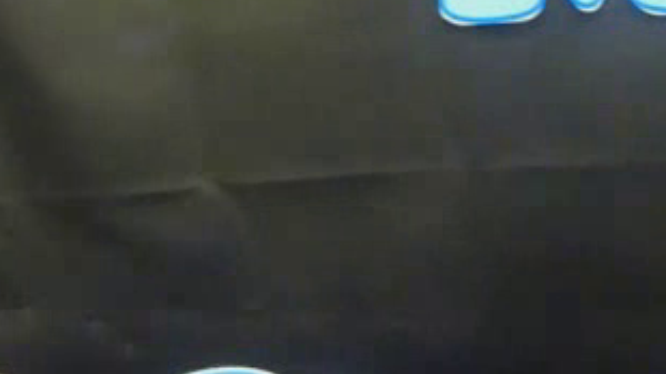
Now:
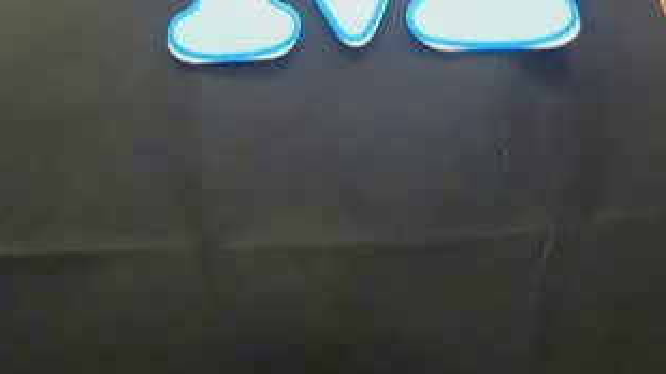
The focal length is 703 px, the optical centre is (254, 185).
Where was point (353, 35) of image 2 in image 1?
[586, 3]
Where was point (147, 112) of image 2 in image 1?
[423, 64]
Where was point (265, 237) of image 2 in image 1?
[524, 162]
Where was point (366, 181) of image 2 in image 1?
[600, 119]
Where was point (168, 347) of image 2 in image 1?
[448, 248]
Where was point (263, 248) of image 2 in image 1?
[522, 171]
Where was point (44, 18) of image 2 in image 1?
out of view
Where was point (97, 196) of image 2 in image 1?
[394, 132]
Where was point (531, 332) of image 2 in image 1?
out of view
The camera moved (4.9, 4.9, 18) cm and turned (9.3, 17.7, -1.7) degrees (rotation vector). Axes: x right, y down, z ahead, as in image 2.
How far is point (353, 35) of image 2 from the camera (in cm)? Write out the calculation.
In image 1: (586, 3)
Lens distortion: too large to triangulate
Depth by eye ≈ 56.6 cm
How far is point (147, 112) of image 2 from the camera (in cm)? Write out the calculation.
In image 1: (423, 64)
Lens distortion: too large to triangulate
Depth by eye ≈ 58.7 cm
